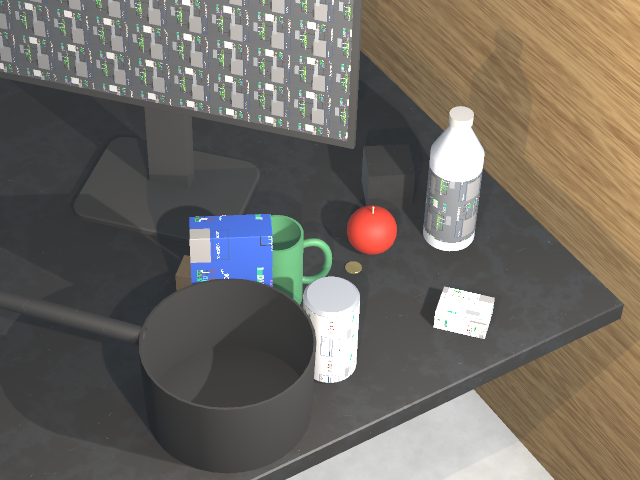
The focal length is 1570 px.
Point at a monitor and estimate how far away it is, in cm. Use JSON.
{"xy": [184, 78], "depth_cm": 196.3}
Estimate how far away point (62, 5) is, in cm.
193.8
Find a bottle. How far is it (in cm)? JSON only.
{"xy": [454, 184], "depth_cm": 196.6}
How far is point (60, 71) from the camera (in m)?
2.014
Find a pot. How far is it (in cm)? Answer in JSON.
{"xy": [214, 367], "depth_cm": 188.7}
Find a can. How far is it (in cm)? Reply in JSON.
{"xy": [333, 326], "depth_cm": 180.5}
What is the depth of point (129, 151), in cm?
216.0
